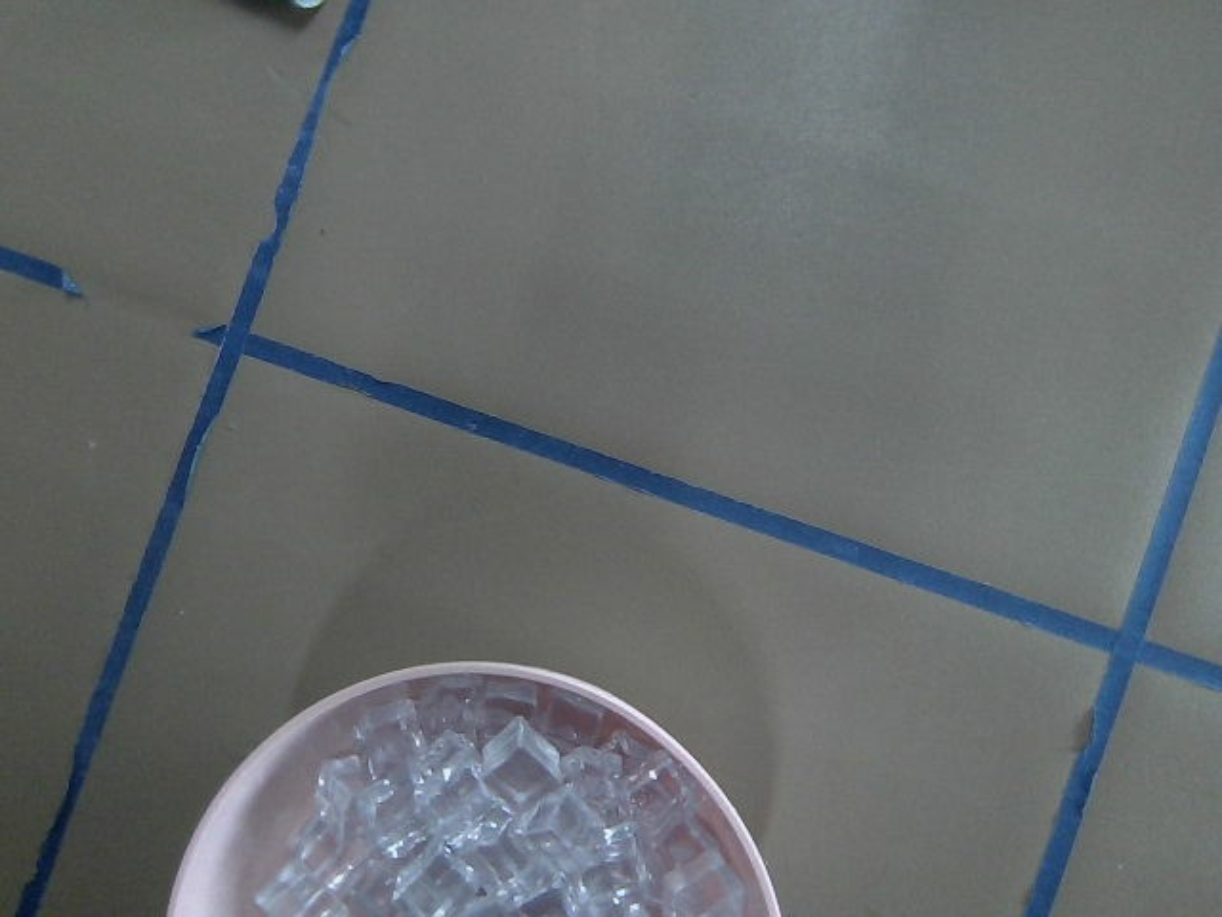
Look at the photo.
The ice at (520,759) measures three centimetres across.
Seen from the camera, the ice at (520,759) lies at a depth of thirty-one centimetres.
